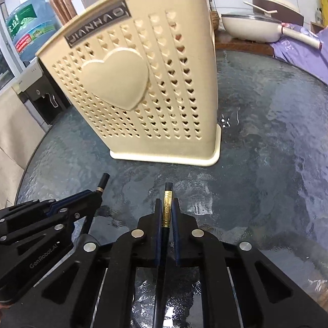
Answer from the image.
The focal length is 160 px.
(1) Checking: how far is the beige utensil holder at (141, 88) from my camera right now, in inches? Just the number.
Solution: 3.8
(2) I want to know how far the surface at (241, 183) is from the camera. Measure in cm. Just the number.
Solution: 13.1
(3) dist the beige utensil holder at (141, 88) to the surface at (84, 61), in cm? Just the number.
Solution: 4.8
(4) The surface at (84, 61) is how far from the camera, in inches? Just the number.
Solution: 3.2
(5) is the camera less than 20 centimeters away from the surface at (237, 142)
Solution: yes
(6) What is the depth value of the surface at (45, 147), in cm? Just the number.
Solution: 29.2
